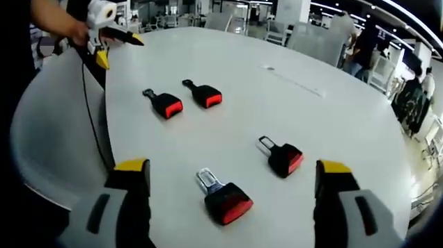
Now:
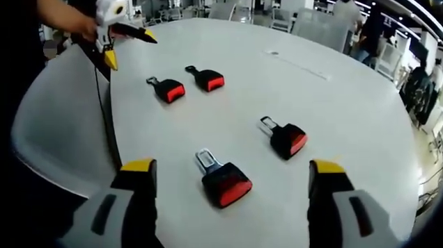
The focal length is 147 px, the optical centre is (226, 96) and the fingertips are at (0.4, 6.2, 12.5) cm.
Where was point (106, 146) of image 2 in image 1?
[100, 160]
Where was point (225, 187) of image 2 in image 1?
[227, 206]
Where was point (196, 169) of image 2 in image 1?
[198, 188]
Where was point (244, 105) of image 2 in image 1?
[242, 124]
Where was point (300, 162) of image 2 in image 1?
[297, 180]
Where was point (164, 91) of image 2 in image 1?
[161, 106]
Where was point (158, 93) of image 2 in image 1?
[155, 107]
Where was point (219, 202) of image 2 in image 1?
[221, 221]
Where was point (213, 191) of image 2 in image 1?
[215, 210]
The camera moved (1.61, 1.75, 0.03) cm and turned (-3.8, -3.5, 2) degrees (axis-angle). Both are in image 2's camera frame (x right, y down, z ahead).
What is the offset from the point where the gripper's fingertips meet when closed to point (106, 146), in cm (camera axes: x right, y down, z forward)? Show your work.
In image 1: (100, 160)
Lens distortion: too large to triangulate
Estimated depth: about 20.1 cm
Right of the camera: about -23.2 cm
Down from the camera: about 9.7 cm
Offset = (right, down, depth) - fingertips = (-23.2, 9.7, 20.1) - (0.4, 6.2, 12.5) = (-23.6, 3.5, 7.6) cm
Between the fingers? no
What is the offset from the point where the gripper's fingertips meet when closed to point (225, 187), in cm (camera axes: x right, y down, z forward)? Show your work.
In image 1: (227, 206)
Lens distortion: too large to triangulate
Estimated depth: about 14.4 cm
Right of the camera: about -0.2 cm
Down from the camera: about 10.3 cm
Offset = (right, down, depth) - fingertips = (-0.2, 10.3, 14.4) - (0.4, 6.2, 12.5) = (-0.6, 4.1, 1.9) cm
Between the fingers? no
